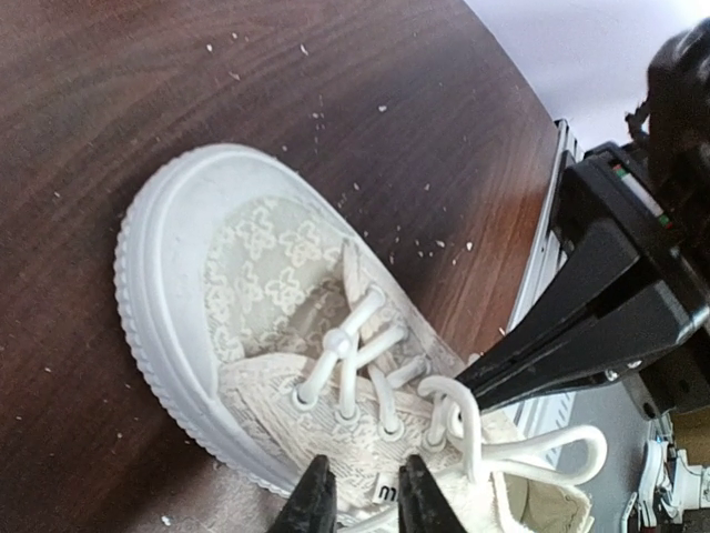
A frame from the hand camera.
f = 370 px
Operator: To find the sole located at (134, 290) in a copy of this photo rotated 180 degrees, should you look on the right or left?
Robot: right
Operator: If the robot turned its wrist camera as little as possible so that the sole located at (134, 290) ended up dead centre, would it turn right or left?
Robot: left
